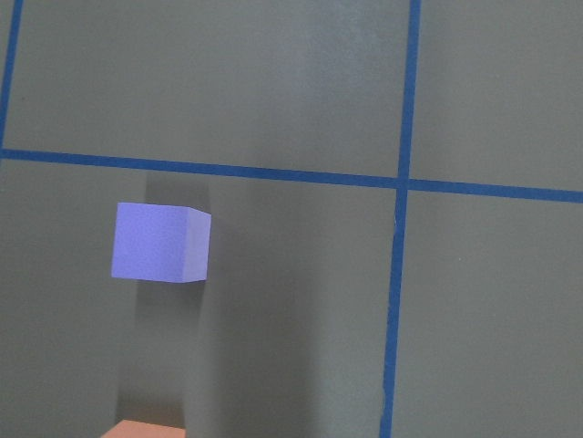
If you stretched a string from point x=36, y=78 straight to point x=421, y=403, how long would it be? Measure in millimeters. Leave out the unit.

483

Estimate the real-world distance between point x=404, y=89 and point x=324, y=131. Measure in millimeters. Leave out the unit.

83

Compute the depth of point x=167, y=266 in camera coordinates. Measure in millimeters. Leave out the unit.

334

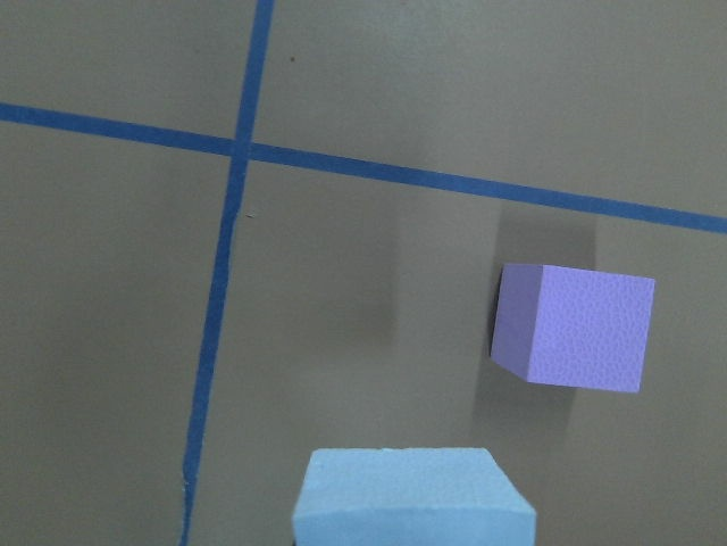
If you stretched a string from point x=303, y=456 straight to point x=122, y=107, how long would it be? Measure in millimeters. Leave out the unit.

232

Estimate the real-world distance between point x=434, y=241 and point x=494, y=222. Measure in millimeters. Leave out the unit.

40

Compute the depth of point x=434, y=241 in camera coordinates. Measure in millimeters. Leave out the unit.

321

